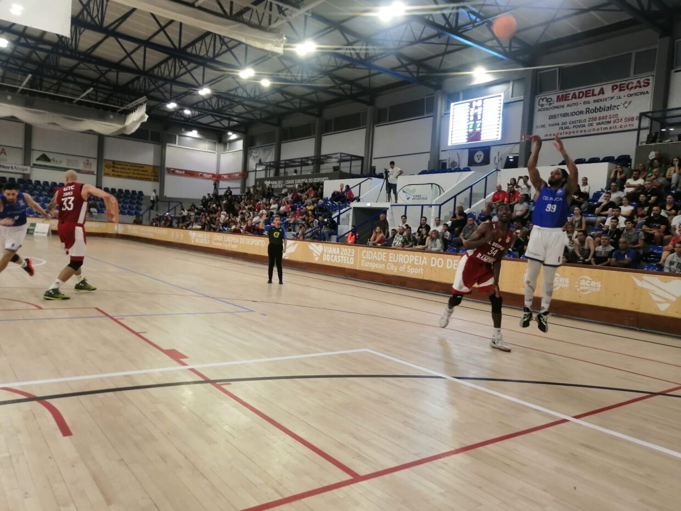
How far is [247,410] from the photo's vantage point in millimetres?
3664

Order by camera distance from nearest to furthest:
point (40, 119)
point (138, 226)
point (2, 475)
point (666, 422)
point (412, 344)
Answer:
point (2, 475) < point (666, 422) < point (412, 344) < point (40, 119) < point (138, 226)

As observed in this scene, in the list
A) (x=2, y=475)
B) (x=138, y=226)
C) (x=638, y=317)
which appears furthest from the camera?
(x=138, y=226)

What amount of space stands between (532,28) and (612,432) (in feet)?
62.3

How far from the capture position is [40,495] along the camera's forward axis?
2361mm

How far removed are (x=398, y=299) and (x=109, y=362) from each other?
7496 mm

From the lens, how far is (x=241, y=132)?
39781mm

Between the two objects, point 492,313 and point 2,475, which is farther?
point 492,313

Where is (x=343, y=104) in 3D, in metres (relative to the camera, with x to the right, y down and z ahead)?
(0.20, -9.84, 31.12)

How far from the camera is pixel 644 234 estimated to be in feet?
36.3

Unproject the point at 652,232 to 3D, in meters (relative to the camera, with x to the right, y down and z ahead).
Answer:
(7.27, -0.54, 11.10)

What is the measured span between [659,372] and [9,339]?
7.64 meters

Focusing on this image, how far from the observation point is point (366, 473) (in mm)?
2797

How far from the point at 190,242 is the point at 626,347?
2148cm

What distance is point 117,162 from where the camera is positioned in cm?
3788

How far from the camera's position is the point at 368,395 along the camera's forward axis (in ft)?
13.8

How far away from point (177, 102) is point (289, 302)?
29.8 metres

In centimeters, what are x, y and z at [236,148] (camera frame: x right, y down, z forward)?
(-905, -934, 4150)

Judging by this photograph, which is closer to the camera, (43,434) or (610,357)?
(43,434)

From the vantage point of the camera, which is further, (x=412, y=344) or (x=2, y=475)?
(x=412, y=344)

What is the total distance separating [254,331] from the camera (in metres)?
6.61

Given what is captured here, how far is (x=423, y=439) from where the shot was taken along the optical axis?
3.33 metres

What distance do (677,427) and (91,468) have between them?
172 inches
